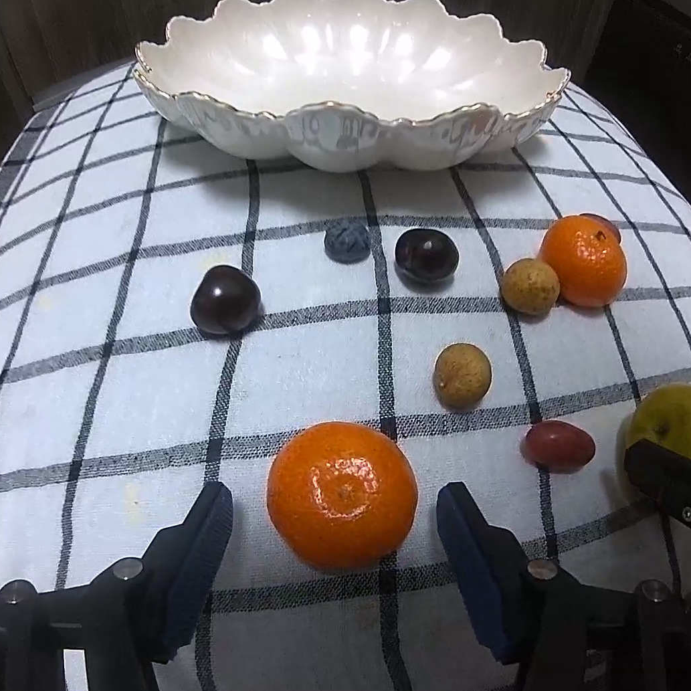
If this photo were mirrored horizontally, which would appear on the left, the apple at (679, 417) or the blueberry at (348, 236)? the apple
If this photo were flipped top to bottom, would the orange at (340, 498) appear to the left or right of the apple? left
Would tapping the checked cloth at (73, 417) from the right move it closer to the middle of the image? no
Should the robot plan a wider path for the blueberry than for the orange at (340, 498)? no
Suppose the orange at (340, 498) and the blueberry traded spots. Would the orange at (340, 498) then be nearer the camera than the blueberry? no
